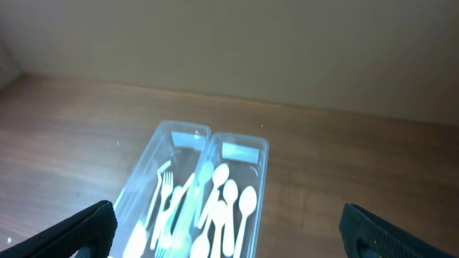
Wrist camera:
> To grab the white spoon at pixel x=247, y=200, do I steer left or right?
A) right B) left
A
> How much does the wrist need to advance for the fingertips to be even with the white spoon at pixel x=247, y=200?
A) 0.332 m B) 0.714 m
A
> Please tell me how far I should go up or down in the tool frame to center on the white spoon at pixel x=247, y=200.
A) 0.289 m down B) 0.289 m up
A
